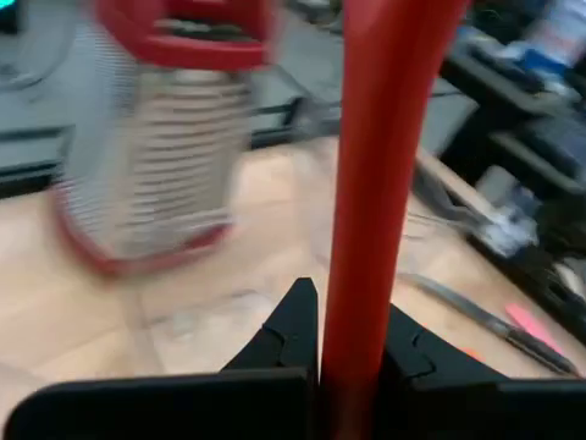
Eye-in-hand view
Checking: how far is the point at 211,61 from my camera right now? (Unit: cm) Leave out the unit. 24.6
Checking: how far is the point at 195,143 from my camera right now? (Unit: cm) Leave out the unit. 28.1
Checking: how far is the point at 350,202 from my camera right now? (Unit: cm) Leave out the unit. 6.0
